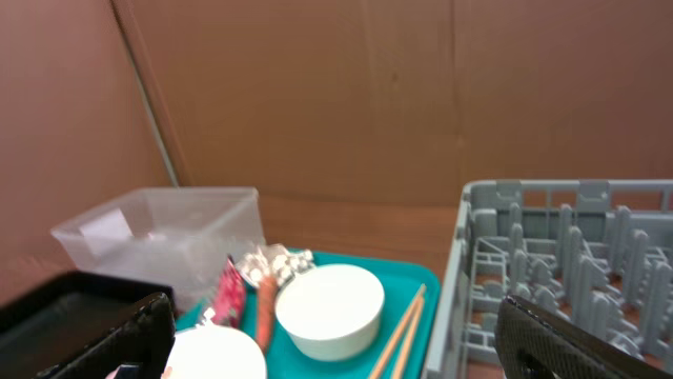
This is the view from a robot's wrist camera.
Tell me how far into the scene the white plate located at (216, 353) sits, measured from the camera. [cm] Roughly is fine. Reply in plain English.
The picture puts the white plate located at (216, 353) at a depth of 38 centimeters.
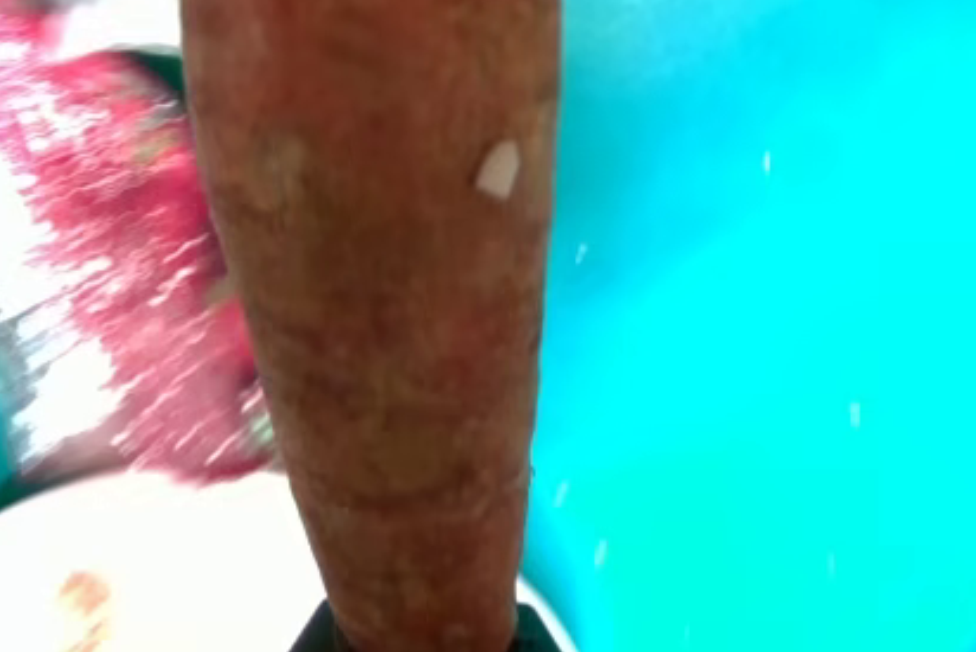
Tell me how far into the scene the wrapper located at (27, 143) sits, measured from the camera. [cm] Roughly is fine. Reply in plain English.
The picture puts the wrapper located at (27, 143) at a depth of 13 centimeters.
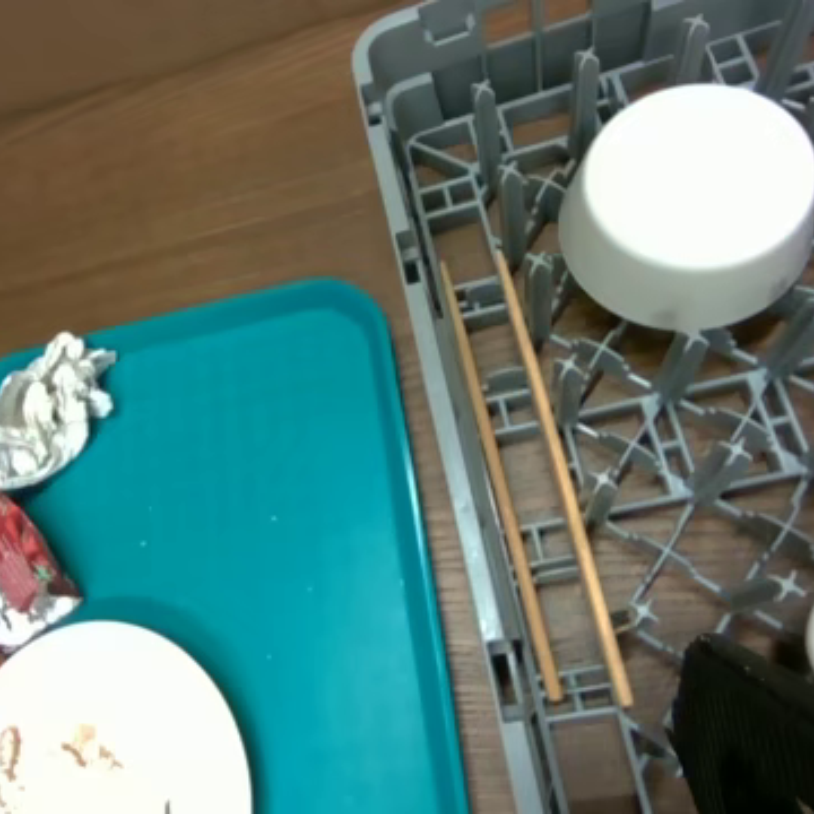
Tell me how far into the scene the white plate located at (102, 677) sits, measured from the camera. [cm] Roughly is fine. Reply in plain English.
The picture puts the white plate at a depth of 41 centimeters.
